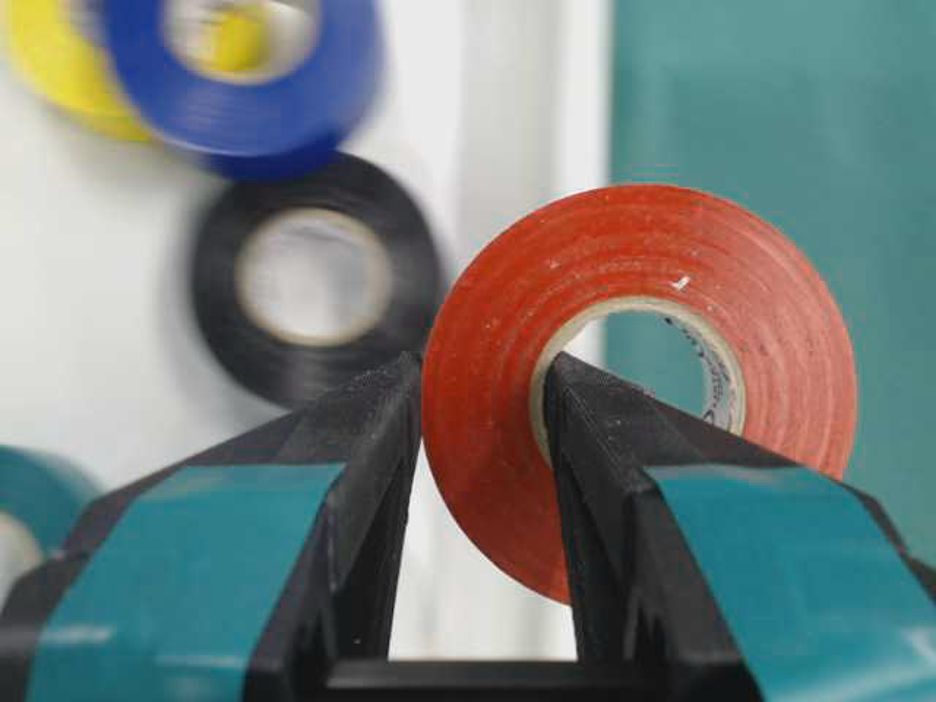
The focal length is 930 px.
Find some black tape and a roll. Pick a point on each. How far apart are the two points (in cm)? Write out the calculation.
Black tape: at (278, 369), depth ~ 23.9 cm
Roll: at (316, 271), depth ~ 26.2 cm
Difference in the image plane ~ 2.8 cm
Depth difference = 26.2 - 23.9 = 2.3 cm
Straight-line distance = sqrt(difference in the image plane**2 + depth difference**2) = sqrt(2.8**2 + 2.3**2) = 3.6 cm
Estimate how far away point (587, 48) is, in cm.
23.0
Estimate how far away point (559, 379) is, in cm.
13.2
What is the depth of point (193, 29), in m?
0.241
